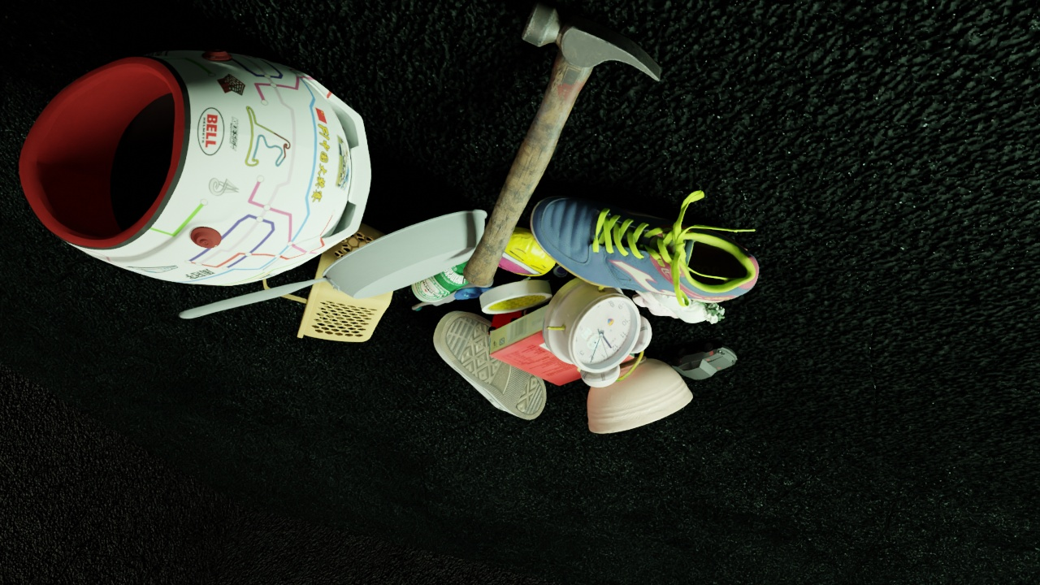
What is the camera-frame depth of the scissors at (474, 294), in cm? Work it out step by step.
Edges: (455, 291), (549, 285)
Real span parallel to the image plane ≈ 12.4 cm
Span in the image = √((549 − 455)² + (291 − 285)²) = 94 px
Focal length ≈ 750 px
Depth = focal length × real span / span in the image = 750 × 12.4 / 94 = 98.9 cm
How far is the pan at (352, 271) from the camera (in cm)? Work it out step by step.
Edges: (193, 318), (482, 209)
Real span parallel to the image plane ≈ 35.0 cm
Span in the image = √((482 − 193)² + (318 − 209)²) = 309 px
Depth = focal length × real span / span in the image = 750 × 35.0 / 309 = 85.0 cm
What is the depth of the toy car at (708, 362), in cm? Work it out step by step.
Edges: (679, 374), (732, 350)
Real span parallel to the image plane ≈ 7.8 cm
Span in the image = √((732 − 679)² + (374 − 350)²) = 58 px
Depth = focal length × real span / span in the image = 750 × 7.8 / 58 = 100.9 cm
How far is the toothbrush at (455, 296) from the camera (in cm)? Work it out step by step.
Edges: (412, 306), (487, 290)
Real span parallel to the image plane ≈ 11.1 cm
Span in the image = √((487 − 412)² + (306 − 290)²) = 77 px
Depth = focal length × real span / span in the image = 750 × 11.1 / 77 = 108.1 cm
